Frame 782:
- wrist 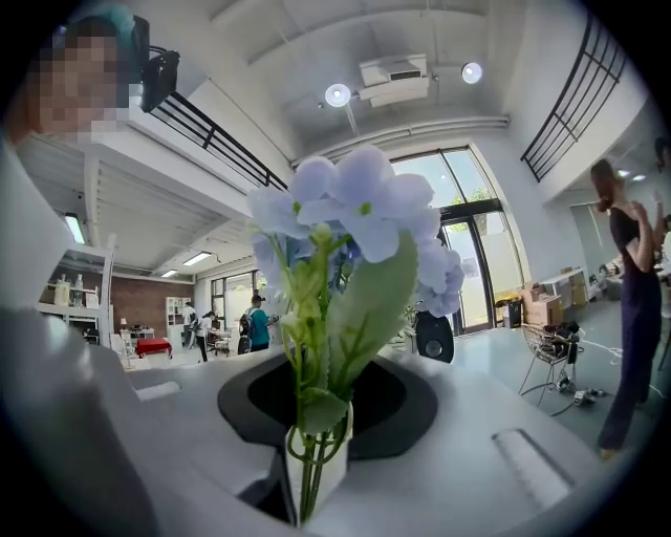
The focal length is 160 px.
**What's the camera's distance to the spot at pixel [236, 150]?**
2.06 metres

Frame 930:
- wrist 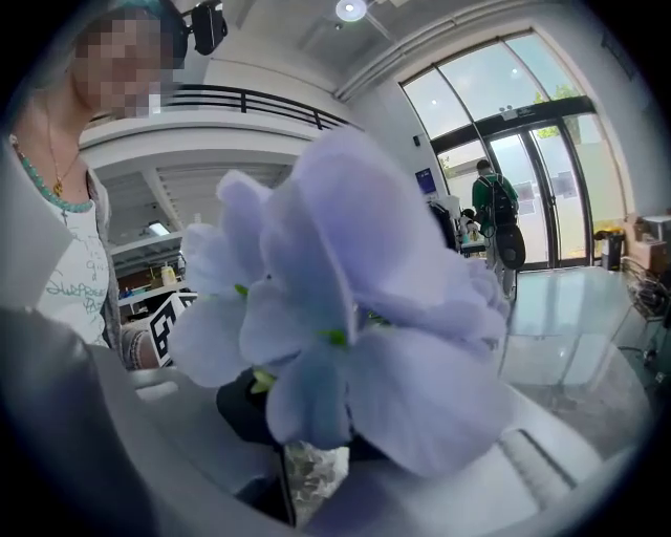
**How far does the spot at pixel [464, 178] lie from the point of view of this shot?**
2.21 metres

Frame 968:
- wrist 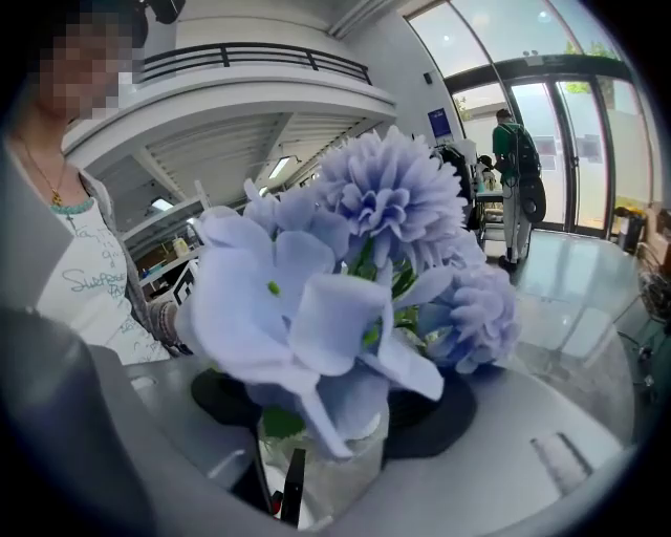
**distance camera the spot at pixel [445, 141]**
1.89 metres

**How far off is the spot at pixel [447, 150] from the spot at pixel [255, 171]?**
4.11 metres

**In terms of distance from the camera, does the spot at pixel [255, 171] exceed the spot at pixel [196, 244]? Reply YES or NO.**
YES

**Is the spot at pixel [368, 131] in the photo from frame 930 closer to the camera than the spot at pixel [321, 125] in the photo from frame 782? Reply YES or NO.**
YES

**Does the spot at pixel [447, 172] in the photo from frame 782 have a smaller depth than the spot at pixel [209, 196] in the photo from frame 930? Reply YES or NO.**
NO

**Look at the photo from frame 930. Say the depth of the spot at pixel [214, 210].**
2.82 metres

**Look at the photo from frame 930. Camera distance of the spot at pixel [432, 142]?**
2.32 metres

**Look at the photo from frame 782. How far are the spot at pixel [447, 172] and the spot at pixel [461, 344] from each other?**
3.79 metres

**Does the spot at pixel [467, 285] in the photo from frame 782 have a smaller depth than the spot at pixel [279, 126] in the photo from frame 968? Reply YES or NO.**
NO

